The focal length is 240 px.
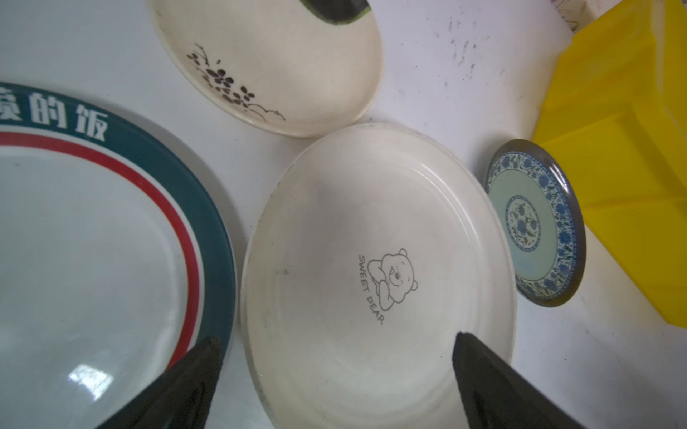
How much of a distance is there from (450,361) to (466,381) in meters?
0.115

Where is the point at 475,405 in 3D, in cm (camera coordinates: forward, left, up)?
(8.2, -4.7, -6.2)

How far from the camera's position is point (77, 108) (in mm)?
108

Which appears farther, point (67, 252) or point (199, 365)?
point (67, 252)

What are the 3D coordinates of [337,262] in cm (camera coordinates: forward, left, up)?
(16.1, 0.1, -3.2)

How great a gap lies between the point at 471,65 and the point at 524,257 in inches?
7.75

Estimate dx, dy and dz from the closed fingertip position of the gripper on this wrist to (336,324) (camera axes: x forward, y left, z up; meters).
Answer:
(0.060, 0.001, -0.017)

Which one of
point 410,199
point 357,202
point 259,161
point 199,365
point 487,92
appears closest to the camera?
point 199,365

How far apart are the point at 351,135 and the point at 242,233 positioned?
9.9cm

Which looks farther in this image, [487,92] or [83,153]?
[487,92]

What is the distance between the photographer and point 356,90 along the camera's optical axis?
0.190m

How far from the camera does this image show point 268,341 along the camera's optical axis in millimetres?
137

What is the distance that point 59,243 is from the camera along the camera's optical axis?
10.6 centimetres

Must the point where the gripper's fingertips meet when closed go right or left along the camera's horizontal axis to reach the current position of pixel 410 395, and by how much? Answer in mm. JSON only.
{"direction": "right", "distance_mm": 50}

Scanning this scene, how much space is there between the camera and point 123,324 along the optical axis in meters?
0.111

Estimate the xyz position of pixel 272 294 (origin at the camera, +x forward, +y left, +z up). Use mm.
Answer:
(142, 39, -45)

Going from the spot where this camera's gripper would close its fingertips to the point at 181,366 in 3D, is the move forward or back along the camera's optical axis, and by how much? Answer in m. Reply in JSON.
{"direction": "back", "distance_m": 0.018}

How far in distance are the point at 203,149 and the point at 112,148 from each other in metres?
0.039

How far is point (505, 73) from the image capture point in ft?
0.933

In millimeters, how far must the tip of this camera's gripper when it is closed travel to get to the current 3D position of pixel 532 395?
61

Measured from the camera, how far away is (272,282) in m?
0.143

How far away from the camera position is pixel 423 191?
0.203 m

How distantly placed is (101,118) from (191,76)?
4.6cm

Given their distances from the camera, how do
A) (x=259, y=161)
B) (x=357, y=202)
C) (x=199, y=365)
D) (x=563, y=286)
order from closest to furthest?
(x=199, y=365) → (x=259, y=161) → (x=357, y=202) → (x=563, y=286)

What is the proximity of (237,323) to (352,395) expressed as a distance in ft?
0.275

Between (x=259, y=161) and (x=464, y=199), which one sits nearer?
(x=259, y=161)

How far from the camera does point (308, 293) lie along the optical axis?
15.0 cm
